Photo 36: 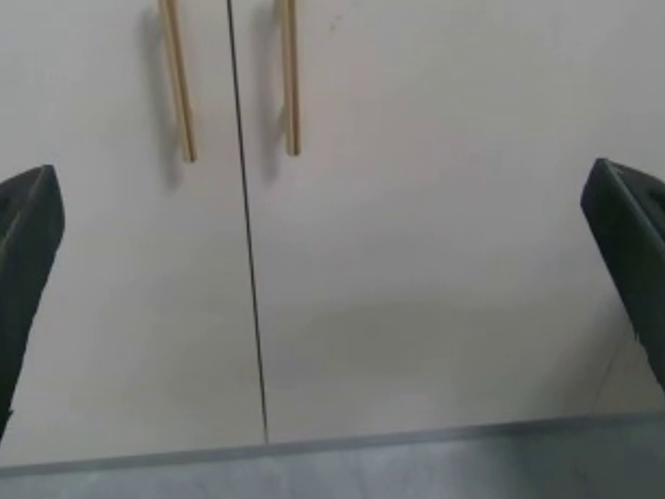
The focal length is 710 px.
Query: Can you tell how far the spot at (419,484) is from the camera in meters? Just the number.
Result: 0.895
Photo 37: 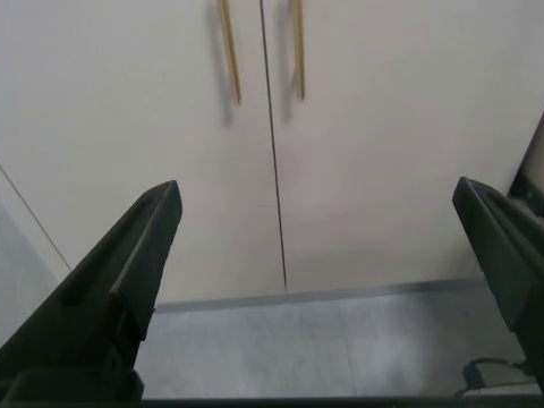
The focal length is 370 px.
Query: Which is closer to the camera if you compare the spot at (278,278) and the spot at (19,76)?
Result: spot at (19,76)
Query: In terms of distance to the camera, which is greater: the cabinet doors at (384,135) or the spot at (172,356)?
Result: spot at (172,356)
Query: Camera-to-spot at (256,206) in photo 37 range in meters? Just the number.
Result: 0.635
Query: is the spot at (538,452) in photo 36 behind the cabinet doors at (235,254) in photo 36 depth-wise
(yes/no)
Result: yes
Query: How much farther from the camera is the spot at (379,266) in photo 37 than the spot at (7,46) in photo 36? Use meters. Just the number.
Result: 0.269
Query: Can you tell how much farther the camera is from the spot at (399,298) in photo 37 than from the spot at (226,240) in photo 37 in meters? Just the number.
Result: 0.129
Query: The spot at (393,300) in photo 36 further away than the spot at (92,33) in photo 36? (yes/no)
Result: yes
